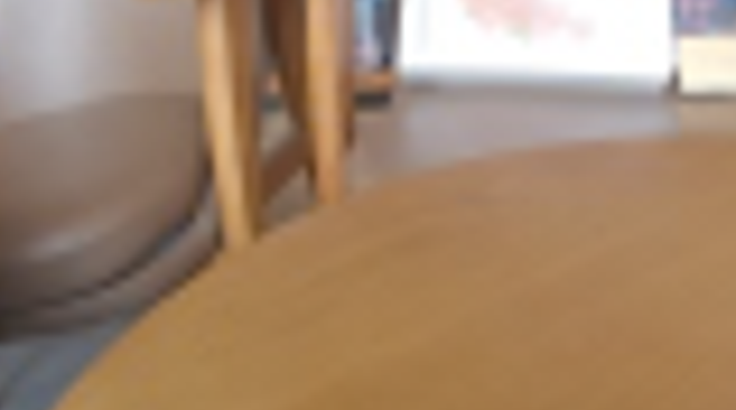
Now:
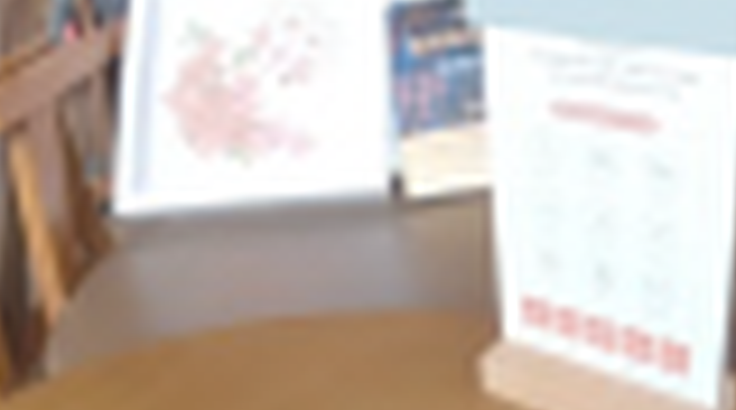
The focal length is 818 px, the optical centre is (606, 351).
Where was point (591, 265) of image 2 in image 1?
out of view
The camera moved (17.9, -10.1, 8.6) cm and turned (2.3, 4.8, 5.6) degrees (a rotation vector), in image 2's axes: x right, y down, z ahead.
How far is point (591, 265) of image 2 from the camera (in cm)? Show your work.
In image 1: out of view, so can't triangulate
Estimated depth ~ 32.6 cm
